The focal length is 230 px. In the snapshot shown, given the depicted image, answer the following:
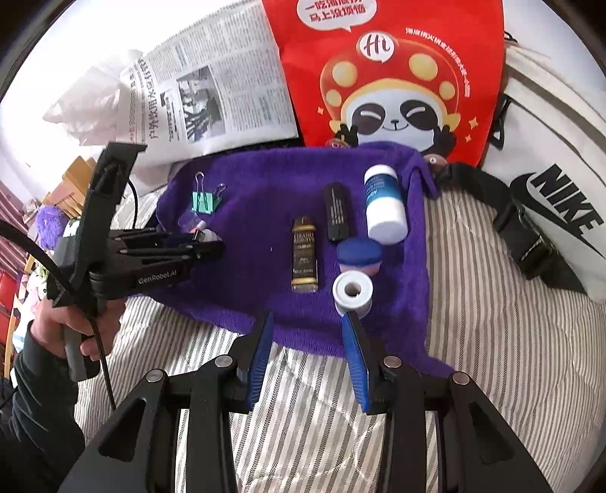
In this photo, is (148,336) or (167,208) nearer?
(148,336)

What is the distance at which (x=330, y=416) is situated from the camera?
0.482 feet

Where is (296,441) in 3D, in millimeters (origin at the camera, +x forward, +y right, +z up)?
(140, -9, -143)

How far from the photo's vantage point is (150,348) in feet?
0.678

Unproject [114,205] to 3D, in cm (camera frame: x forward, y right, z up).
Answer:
(11.1, -12.6, 3.4)

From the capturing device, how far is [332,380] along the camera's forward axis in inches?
6.36

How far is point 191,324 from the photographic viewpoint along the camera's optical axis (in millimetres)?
211

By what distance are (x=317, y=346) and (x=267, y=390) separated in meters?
0.068

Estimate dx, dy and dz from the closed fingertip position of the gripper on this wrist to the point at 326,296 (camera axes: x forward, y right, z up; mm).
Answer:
(67, 15, 3)

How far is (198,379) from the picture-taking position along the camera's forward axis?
0.065 m

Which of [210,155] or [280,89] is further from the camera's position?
[210,155]

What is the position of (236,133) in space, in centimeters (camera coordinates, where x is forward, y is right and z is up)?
(26.5, -9.4, 16.2)

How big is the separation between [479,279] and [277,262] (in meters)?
0.197

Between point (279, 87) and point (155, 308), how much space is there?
29.6 cm

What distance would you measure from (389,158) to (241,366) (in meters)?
0.235

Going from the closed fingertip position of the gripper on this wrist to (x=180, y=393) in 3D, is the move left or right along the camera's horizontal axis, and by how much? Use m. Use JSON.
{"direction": "left", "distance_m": 0.045}

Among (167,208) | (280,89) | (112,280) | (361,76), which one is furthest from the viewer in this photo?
(167,208)

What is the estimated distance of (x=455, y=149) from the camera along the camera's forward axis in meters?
0.208

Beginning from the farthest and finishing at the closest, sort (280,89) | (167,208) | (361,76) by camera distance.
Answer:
(167,208) → (280,89) → (361,76)

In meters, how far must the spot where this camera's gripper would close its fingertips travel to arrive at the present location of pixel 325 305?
0.064

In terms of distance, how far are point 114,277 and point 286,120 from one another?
0.247 meters

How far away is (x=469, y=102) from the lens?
0.152m

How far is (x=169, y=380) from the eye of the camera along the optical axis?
0.216 feet

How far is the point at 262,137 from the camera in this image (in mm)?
269

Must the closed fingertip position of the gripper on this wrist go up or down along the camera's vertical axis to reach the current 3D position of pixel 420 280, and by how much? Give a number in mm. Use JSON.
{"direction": "up", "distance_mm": 20}

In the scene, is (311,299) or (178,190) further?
(178,190)

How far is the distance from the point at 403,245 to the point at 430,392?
158 mm
